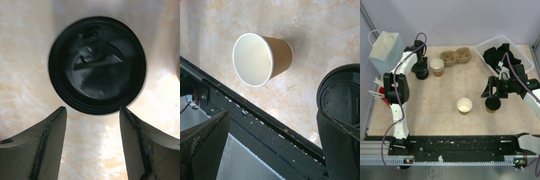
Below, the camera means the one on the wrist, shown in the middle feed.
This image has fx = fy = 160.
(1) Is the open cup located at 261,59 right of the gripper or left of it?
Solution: left
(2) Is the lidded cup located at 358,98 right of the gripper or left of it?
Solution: right
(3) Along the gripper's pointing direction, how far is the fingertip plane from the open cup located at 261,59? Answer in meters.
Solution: 0.183 meters
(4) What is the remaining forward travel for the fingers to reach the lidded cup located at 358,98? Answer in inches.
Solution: 1.1 inches
